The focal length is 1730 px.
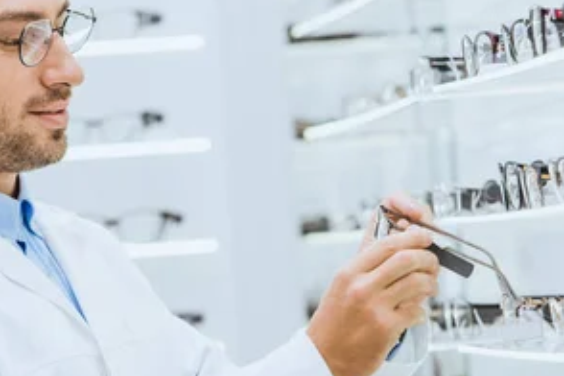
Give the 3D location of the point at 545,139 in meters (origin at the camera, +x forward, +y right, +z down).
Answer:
(3.73, 0.56, -0.10)

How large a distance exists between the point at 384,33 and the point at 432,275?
3047 millimetres

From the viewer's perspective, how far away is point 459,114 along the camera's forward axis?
4.46m

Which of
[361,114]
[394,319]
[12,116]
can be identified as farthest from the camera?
[361,114]

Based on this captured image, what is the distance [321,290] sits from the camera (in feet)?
18.9

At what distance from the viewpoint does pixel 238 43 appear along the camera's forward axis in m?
5.80

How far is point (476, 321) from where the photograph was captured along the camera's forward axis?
4289 millimetres

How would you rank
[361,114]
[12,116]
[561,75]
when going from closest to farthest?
1. [12,116]
2. [561,75]
3. [361,114]

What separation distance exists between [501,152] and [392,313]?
6.98ft

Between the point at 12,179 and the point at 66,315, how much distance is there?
0.85 ft

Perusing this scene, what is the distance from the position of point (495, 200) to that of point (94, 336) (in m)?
1.54

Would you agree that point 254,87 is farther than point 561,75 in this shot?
Yes

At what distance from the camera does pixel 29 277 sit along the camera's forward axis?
2512 millimetres

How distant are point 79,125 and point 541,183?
3.02 m

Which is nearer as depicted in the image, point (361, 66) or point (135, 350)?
point (135, 350)

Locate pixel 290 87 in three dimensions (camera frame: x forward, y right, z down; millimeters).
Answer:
(5804, 29, -337)

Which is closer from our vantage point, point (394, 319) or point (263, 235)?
point (394, 319)

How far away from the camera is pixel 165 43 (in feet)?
20.4

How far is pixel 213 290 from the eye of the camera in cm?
635

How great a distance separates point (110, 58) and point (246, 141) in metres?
0.96

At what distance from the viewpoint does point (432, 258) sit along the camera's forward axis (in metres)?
2.07

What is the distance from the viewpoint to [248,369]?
2117mm

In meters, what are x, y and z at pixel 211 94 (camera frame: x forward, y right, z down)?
(6.50, -0.26, -0.35)
